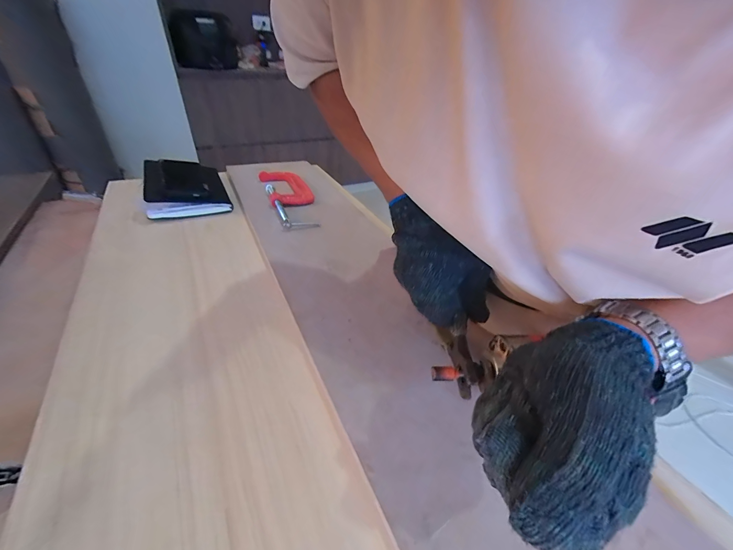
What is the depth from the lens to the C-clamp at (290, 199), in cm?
66.1
